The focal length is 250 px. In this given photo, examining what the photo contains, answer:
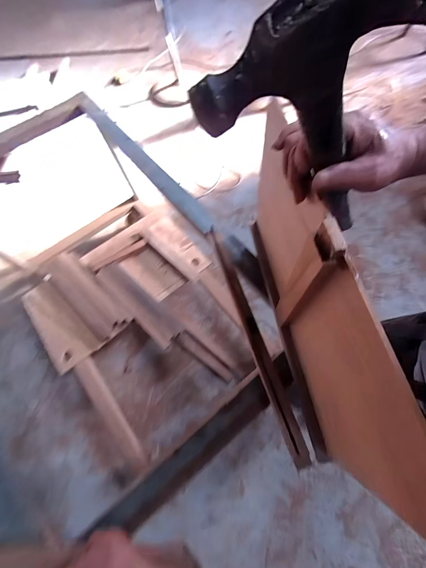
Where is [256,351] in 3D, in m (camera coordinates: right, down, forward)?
(0.085, 0.131, 0.479)

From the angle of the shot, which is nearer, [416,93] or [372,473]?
[372,473]

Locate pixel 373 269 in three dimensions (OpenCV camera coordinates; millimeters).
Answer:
(844, -76, 1291)

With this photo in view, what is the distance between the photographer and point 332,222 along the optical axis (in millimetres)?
217

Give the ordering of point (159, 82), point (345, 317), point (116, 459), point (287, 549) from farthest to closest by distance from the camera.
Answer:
point (159, 82)
point (116, 459)
point (287, 549)
point (345, 317)

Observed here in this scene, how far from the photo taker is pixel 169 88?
1822 mm

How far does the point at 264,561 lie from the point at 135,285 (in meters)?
1.154

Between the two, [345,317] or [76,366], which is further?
[76,366]

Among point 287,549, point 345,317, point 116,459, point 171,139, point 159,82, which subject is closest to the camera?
point 345,317

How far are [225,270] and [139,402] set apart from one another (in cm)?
89.4

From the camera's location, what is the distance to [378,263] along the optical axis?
4.270ft

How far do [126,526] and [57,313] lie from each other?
919mm

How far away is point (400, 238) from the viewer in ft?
4.379

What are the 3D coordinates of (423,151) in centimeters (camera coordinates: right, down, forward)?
(20.7, -13.1, 24.2)

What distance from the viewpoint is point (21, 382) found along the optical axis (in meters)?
1.272

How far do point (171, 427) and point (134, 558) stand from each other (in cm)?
80.9

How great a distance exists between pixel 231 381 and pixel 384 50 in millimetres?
2676

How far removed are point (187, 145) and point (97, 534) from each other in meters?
1.990

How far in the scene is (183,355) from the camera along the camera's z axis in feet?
4.242

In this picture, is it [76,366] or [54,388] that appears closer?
[76,366]

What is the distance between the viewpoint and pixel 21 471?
1033 mm

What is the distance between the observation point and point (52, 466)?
1070 millimetres

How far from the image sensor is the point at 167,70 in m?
1.930
